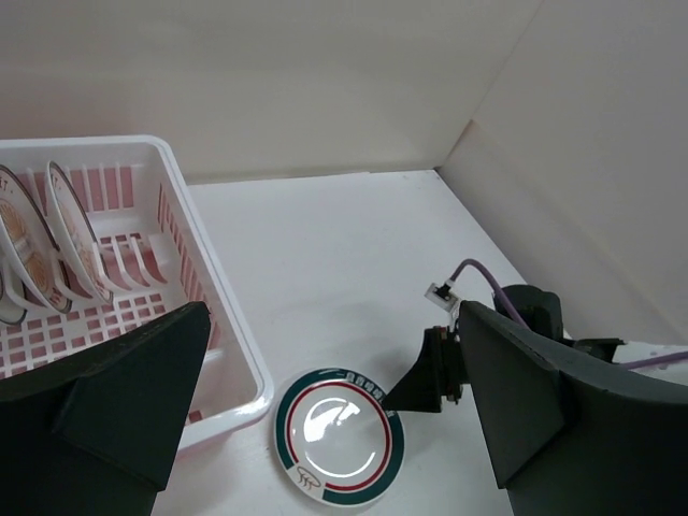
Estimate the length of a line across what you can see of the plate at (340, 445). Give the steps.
Real span ≈ 17.5 cm
Edges: (275, 437), (403, 437)
Apparent span = 403 − 275 = 128 px
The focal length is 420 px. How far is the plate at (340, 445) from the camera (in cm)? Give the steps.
Distance = focal length × real span ÷ apparent span = 420 × 17.5 ÷ 128 = 57.4 cm
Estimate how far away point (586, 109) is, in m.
0.780
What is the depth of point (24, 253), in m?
0.460
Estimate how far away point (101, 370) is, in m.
0.087
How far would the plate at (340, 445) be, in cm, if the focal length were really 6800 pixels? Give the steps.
Distance = focal length × real span ÷ apparent span = 6800 × 17.5 ÷ 128 = 929.7 cm
